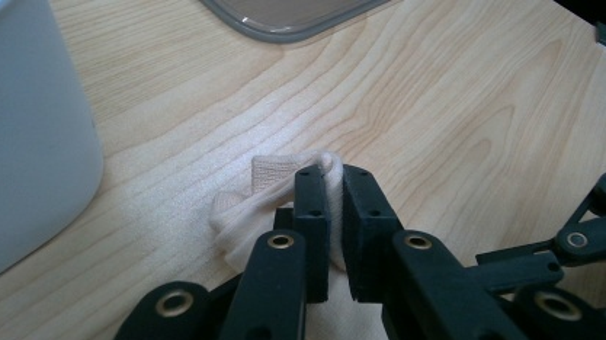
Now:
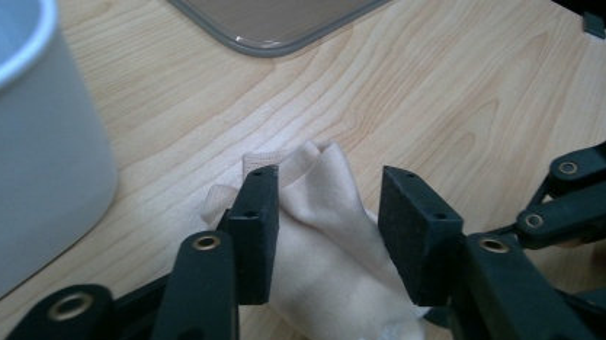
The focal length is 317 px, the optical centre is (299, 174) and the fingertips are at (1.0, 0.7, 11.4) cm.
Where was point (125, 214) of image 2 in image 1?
[111, 208]
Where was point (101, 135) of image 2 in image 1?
[86, 117]
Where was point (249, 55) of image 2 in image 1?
[256, 39]
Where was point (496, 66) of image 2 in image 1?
[511, 70]
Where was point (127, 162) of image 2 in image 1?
[115, 148]
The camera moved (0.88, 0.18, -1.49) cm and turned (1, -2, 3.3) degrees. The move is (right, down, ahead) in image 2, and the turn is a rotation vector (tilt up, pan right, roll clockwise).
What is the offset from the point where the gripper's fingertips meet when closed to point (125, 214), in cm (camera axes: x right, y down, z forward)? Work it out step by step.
Same point in image 1: (111, 208)
Lens distortion: small
Without the rotation = (111, 208) rotated by (-1, 2, -3.3) degrees = (128, 223)
Shift in y = 223 - 214 = 9 px, too small to triangulate
Depth by eye: about 13.2 cm
Right of the camera = (x - centre x) * depth / focal length = (125 - 299) * 13.2 / 317 = -7.2 cm
Down from the camera = (y - centre y) * depth / focal length = (214 - 174) * 13.2 / 317 = 1.7 cm
From the fingertips = (right, down, depth) - fingertips = (-7.2, 1.7, 13.2) - (1.0, 0.7, 11.4) = (-8.2, 1.0, 1.8) cm
Between the fingers? no
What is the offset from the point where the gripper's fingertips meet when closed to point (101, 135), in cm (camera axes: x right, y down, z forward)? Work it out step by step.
Same point in image 1: (86, 117)
Lens distortion: small
Without the rotation = (86, 117) rotated by (-1, 2, -3.3) degrees = (100, 136)
Shift in x = 100 - 101 = -1 px, too small to triangulate
Depth by eye: about 10.7 cm
Right of the camera = (x - centre x) * depth / focal length = (101 - 299) * 10.7 / 317 = -6.7 cm
Down from the camera = (y - centre y) * depth / focal length = (135 - 174) * 10.7 / 317 = -1.3 cm
From the fingertips = (right, down, depth) - fingertips = (-6.7, -1.3, 10.7) - (1.0, 0.7, 11.4) = (-7.7, -2.0, -0.7) cm
Between the fingers? no
